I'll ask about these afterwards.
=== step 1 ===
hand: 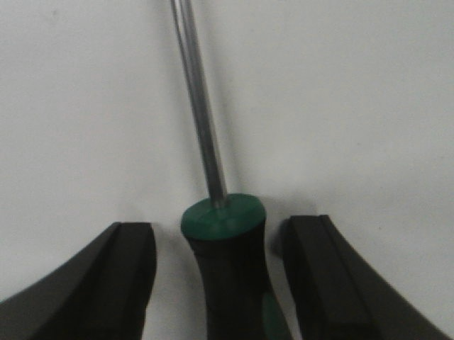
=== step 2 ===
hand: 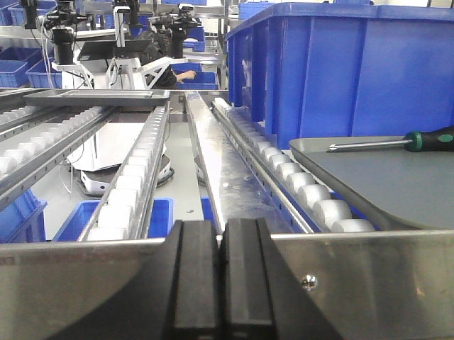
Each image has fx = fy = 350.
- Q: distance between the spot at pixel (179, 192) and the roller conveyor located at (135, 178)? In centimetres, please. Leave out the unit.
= 178.5
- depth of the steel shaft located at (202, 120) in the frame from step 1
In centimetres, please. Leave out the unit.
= 10.2
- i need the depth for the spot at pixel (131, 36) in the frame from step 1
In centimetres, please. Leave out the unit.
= 10.5
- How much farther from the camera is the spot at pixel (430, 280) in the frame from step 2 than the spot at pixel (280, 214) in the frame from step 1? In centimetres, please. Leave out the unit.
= 2.8
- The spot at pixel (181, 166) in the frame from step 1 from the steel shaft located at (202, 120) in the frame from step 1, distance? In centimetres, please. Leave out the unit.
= 1.9
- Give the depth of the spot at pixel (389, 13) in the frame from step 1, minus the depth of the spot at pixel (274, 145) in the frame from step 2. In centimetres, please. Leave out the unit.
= -35.5
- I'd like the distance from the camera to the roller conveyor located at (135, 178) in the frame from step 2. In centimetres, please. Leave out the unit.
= 34.1
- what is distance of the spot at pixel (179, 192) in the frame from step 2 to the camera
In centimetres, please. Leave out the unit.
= 210.7
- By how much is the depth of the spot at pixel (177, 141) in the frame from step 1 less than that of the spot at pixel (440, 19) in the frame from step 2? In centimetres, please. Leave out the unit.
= 28.1
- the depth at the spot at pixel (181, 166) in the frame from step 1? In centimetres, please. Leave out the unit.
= 11.3
